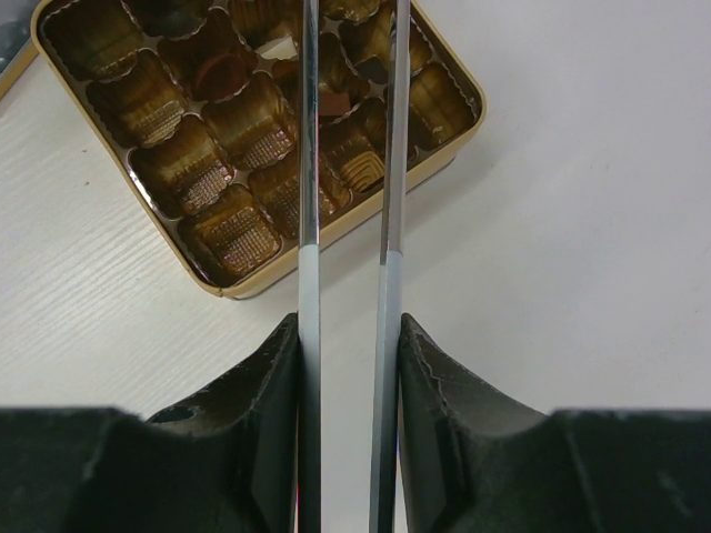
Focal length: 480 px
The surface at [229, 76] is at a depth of 27 cm.
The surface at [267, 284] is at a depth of 26 cm.
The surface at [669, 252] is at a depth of 32 cm.
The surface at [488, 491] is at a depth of 5 cm.
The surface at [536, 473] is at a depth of 4 cm.
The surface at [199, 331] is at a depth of 28 cm.
